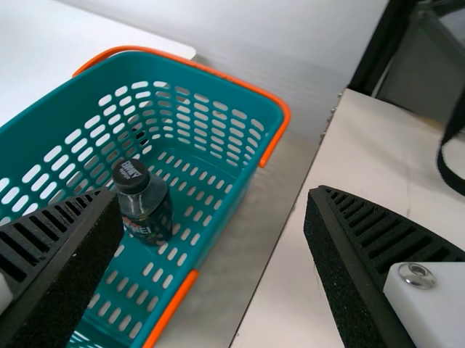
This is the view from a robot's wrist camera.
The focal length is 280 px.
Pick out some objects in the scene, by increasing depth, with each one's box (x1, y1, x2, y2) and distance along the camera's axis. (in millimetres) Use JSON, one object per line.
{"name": "black strap", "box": [437, 89, 465, 196], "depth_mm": 263}
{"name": "dark plastic bottle", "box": [112, 159, 173, 245], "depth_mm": 339}
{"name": "teal plastic basket", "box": [0, 46, 290, 348], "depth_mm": 487}

